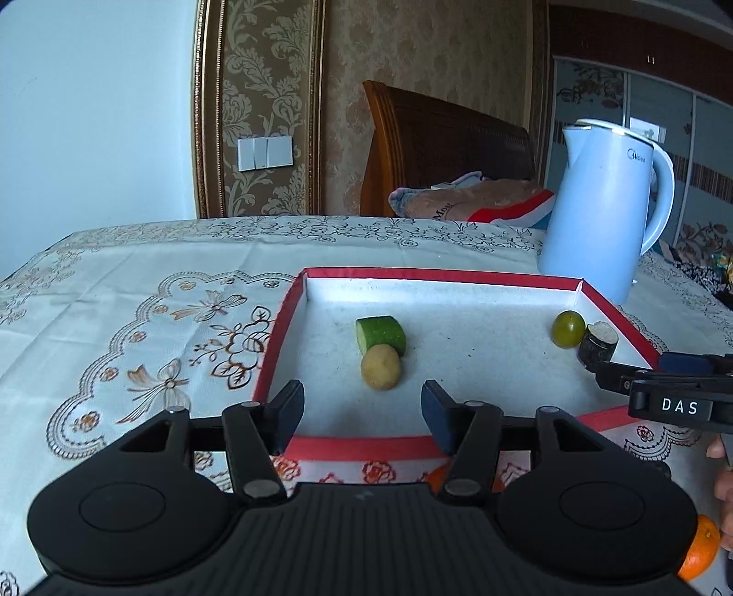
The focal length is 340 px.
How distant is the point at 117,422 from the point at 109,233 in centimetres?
52.9

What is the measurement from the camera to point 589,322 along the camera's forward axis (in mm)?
319

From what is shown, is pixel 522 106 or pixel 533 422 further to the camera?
pixel 522 106

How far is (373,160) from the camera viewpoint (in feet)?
3.786

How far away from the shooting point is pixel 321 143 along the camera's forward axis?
0.991 m

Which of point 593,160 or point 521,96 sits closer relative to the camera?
point 593,160

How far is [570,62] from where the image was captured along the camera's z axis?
2.360 metres

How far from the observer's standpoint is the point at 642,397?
13.6 centimetres

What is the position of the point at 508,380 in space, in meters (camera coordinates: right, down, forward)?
(0.112, 0.058, 0.242)

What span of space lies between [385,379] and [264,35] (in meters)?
0.949

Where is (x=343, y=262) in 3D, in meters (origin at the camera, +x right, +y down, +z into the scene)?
(-0.024, -0.052, 0.424)

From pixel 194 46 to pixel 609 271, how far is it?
953mm

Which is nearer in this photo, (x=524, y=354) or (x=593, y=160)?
(x=524, y=354)

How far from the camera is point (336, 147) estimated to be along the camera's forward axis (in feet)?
3.593

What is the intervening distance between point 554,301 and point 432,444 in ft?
0.868

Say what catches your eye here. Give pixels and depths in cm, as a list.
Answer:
- green cucumber chunk (380, 333): 24.5 cm
- tan round fruit (380, 366): 22.2 cm
- pale blue kettle (600, 205): 33.6 cm
- green round fruit (567, 328): 26.4 cm
- shallow red-rimmed tray (430, 275): 32.9 cm

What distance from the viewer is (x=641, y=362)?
0.777ft

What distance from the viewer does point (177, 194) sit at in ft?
2.487
